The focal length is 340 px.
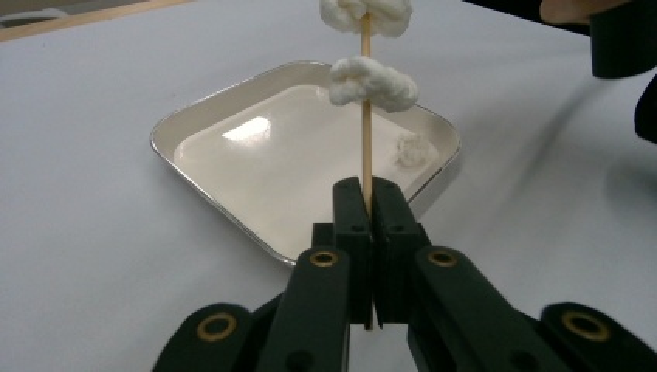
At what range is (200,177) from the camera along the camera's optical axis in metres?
0.20

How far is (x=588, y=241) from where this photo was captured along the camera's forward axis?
18.1 centimetres

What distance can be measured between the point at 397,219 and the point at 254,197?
117 mm

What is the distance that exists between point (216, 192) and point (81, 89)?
0.540ft

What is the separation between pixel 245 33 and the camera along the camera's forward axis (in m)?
0.35

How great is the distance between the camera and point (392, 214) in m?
0.09

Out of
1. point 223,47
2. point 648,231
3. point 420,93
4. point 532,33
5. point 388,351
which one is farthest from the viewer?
point 532,33

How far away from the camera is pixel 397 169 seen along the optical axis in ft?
0.69

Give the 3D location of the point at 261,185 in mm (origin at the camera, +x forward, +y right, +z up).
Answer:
(193, -38, 0)

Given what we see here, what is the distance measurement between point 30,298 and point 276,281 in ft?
0.34

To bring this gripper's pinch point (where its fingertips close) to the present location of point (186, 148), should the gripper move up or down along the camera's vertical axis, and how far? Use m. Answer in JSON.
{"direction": "up", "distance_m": 0.030}

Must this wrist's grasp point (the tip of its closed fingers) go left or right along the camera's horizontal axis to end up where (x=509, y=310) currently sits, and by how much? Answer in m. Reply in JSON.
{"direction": "right", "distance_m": 0.019}

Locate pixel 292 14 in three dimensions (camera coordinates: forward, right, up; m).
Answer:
(0.398, -0.042, 0.203)

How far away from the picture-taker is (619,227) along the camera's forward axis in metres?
0.19

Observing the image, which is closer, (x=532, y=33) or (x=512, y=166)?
(x=512, y=166)

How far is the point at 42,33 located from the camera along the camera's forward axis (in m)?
0.32

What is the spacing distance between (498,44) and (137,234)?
400 mm

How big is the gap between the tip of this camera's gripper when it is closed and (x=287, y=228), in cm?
6.9

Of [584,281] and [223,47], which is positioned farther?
[223,47]

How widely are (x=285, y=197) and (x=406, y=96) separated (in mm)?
97

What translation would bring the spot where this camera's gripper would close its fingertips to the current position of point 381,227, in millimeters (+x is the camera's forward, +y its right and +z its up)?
(-29, 3, -4)

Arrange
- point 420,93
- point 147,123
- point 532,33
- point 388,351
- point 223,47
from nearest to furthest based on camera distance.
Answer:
point 388,351 → point 147,123 → point 420,93 → point 223,47 → point 532,33

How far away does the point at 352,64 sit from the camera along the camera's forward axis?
10.1 centimetres

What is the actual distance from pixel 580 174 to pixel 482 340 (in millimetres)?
227

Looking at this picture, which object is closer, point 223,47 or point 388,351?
point 388,351

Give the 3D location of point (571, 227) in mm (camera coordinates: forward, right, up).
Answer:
(188, 138, -24)

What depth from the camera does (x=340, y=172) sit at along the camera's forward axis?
20.4cm
